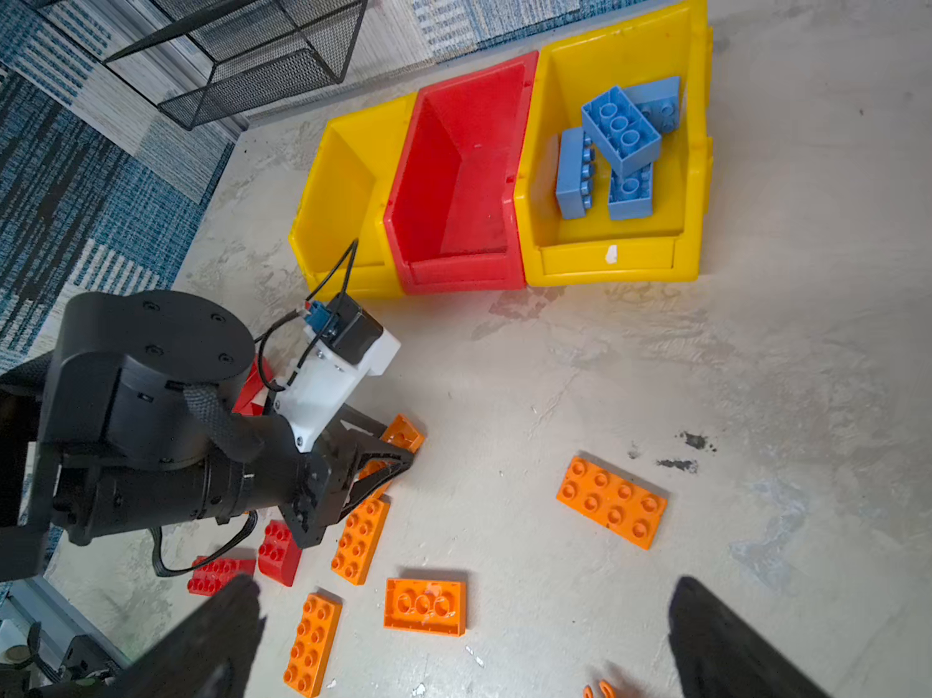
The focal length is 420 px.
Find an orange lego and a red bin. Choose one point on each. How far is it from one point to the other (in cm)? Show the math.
Orange lego: at (627, 509), depth ≈ 26.9 cm
Red bin: at (448, 213), depth ≈ 43.4 cm
Offset in the image plane ≈ 26.3 cm
Depth offset = 43.4 - 26.9 = 16.5 cm
Distance = sqrt(offset in the image plane^2 + depth offset^2) = sqrt(26.3^2 + 16.5^2) = 31.0 cm
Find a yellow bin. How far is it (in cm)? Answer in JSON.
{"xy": [660, 45], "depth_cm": 31.2}
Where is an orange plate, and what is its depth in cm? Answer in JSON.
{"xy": [423, 604], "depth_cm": 31.2}
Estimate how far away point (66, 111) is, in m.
0.596
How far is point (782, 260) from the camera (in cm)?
28.4
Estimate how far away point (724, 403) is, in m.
0.273
